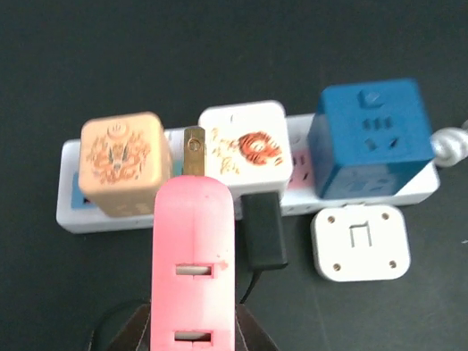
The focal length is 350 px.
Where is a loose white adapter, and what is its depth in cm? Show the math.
Position in the image: (360, 243)
Endpoints: (312, 246), (408, 240)
Apparent span = √((408 − 312)² + (246 − 240)²) = 96 px
Real span ≈ 6.9 cm
Distance = focal length × real span / apparent span = 350 × 6.9 / 96 = 25.2 cm
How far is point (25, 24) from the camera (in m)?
0.41
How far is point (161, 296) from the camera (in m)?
0.07
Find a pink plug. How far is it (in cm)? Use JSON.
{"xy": [191, 263], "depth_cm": 6.9}
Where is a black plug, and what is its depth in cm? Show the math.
Position in the image: (263, 231)
Endpoints: (246, 247), (285, 247)
Apparent span = 285 − 246 = 39 px
Real span ≈ 2.4 cm
Distance = focal length × real span / apparent span = 350 × 2.4 / 39 = 21.5 cm
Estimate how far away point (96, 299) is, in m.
0.29
